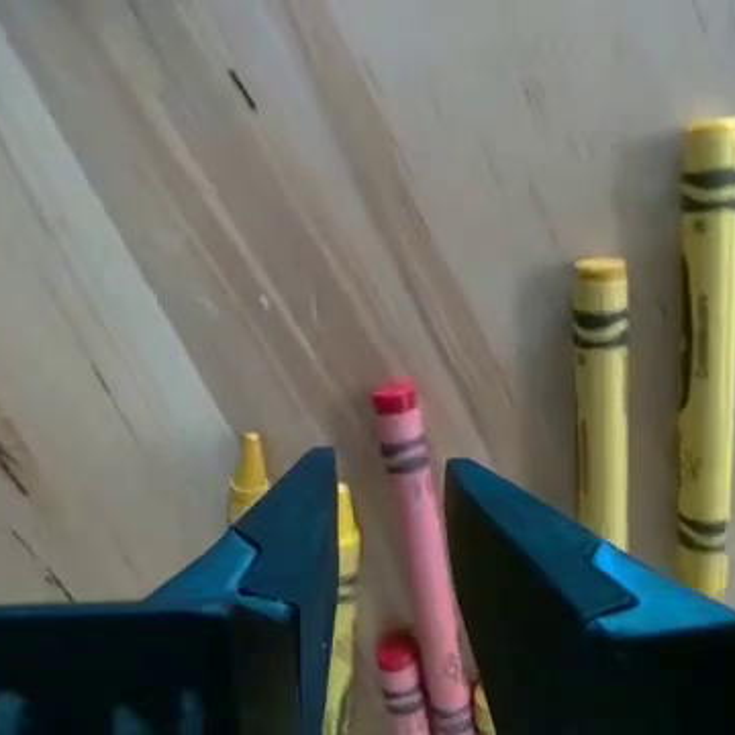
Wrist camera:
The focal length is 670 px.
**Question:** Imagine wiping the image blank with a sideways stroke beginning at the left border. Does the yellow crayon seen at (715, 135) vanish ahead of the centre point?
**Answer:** No.

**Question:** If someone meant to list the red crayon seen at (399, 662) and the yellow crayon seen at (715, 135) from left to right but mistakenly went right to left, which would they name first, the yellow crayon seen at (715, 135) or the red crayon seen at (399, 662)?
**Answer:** The yellow crayon.

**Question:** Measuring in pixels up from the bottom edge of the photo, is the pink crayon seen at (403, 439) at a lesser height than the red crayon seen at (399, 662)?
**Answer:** No.

